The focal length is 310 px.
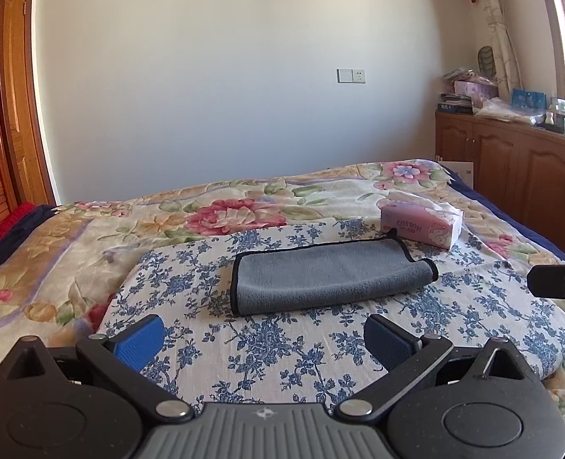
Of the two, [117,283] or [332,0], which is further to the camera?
[332,0]

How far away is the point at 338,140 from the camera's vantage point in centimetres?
178.8

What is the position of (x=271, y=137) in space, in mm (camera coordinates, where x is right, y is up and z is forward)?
(-61, 529, 1738)

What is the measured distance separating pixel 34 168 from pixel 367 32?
215.3 centimetres

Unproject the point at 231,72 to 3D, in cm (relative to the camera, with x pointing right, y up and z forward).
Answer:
(-27.4, 88.2, 156.7)

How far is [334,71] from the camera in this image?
1627 mm

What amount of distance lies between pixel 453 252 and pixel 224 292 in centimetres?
41.5

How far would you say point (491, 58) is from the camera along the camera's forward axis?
1453mm

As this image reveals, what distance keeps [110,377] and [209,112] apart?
1.759 m

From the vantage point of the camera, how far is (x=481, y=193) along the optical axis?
1457mm

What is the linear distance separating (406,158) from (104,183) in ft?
6.304

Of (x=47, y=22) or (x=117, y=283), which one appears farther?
(x=47, y=22)

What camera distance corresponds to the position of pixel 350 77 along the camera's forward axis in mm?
1649

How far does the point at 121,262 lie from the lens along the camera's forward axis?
0.606 metres

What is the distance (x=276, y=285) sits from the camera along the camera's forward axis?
1.467ft

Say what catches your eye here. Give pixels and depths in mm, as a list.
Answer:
- flowered bedspread [54,257]: 582 mm
- blue-flowered cloth [263,344]: 343 mm
- pink tissue box [421,225]: 547 mm
- grey towel [325,275]: 466 mm

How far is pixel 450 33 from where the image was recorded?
1558 millimetres

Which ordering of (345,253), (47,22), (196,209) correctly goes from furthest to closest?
(47,22) → (196,209) → (345,253)
